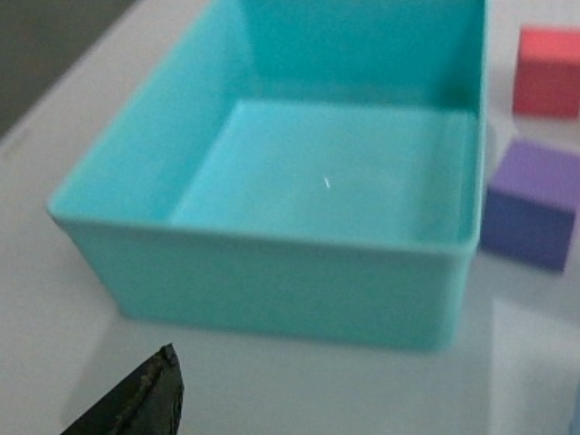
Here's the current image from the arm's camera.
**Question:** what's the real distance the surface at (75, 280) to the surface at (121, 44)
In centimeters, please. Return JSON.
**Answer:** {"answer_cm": 37.2}

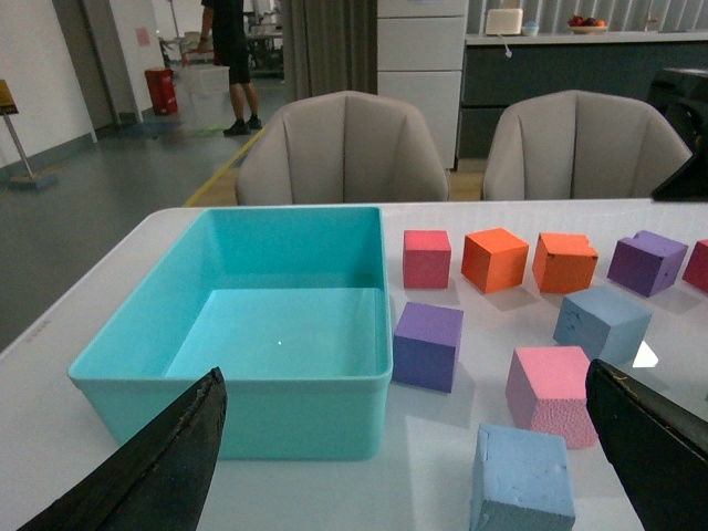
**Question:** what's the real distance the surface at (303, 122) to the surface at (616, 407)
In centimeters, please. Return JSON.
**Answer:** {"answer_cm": 106.7}

